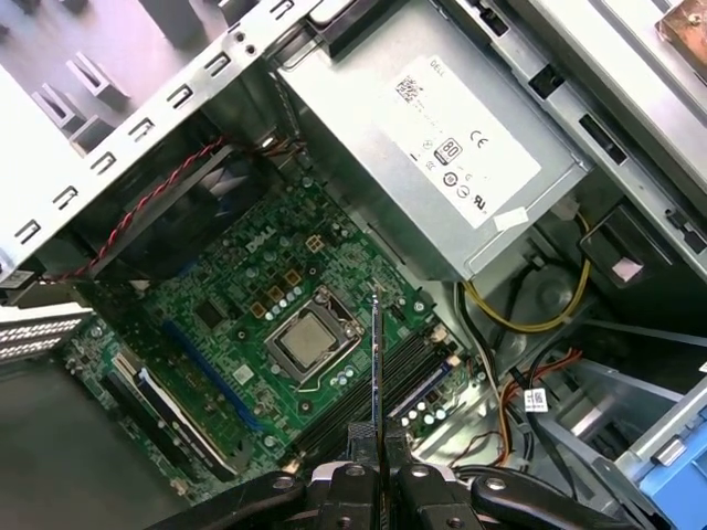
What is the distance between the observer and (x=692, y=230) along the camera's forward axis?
19.2 cm

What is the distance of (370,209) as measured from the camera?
12.02 inches

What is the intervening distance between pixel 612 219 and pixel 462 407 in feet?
0.65

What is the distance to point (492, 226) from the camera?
0.20 metres

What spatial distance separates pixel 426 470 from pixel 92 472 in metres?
0.28

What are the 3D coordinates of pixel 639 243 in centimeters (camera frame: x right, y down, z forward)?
(13.4, -1.2, 20.2)

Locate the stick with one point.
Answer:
(375, 364)

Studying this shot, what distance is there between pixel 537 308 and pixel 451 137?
7.94 inches

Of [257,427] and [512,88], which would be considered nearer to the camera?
[512,88]

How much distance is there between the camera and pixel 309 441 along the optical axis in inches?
13.20

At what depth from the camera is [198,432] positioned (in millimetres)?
269

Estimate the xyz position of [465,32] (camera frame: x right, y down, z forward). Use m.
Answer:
(0.053, -0.111, 0.203)

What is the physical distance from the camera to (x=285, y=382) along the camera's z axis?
341 mm

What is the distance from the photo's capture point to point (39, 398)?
303 mm

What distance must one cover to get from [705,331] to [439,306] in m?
0.17

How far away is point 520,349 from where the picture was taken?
1.142 feet

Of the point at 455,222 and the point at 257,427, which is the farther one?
the point at 257,427

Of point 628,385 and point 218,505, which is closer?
point 218,505
